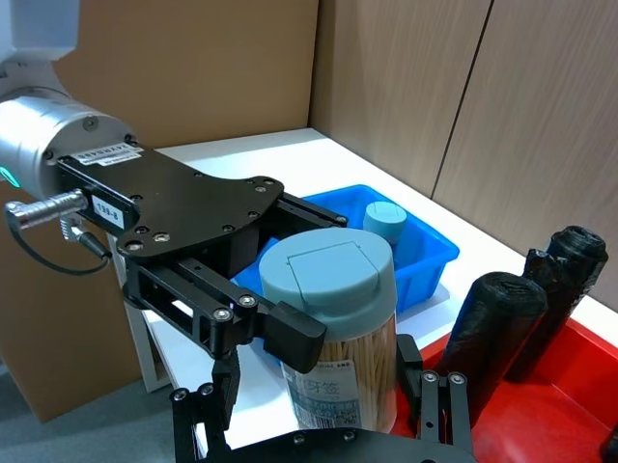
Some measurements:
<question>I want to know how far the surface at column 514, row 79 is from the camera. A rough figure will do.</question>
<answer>51 cm</answer>
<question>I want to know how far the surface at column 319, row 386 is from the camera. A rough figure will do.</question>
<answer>14 cm</answer>
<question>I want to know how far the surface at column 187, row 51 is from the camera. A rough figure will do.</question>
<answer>67 cm</answer>
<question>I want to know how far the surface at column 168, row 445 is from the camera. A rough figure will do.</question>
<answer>90 cm</answer>
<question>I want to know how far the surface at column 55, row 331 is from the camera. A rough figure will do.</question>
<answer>80 cm</answer>
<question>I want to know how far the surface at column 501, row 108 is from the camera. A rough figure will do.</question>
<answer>53 cm</answer>
